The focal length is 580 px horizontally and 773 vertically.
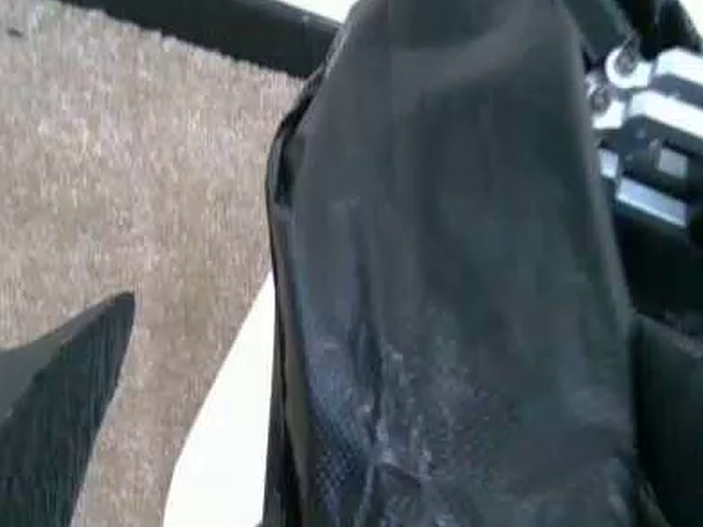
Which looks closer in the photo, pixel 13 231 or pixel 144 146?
pixel 13 231

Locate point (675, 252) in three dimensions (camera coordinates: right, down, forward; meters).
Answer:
(0.097, -0.002, 0.181)

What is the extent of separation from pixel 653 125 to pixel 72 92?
36.1 cm

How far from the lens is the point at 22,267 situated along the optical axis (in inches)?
13.37

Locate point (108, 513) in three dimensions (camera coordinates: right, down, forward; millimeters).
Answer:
(-141, 109, 321)

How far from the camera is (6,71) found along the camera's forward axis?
37.3 cm

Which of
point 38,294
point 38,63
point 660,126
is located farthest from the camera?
point 38,63

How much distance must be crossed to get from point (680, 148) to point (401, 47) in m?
0.082

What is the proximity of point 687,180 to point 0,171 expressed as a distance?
36.2 cm

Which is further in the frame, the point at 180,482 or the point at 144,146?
the point at 144,146

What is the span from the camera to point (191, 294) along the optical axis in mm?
389

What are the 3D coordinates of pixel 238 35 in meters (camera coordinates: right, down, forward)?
(-0.089, -0.133, 0.457)

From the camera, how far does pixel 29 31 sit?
38.9 centimetres

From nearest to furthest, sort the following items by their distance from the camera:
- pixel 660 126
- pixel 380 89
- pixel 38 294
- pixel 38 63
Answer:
pixel 380 89
pixel 660 126
pixel 38 294
pixel 38 63

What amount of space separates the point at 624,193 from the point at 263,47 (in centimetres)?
34.7

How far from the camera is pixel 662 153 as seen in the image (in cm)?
17.0

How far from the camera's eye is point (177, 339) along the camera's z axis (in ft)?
1.227

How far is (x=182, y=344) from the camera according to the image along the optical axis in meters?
0.376

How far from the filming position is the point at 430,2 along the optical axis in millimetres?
148

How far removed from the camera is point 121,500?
12.86 inches

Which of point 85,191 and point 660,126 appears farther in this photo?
point 85,191

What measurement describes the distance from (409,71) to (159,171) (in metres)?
0.311

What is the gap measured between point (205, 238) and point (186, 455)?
0.118m
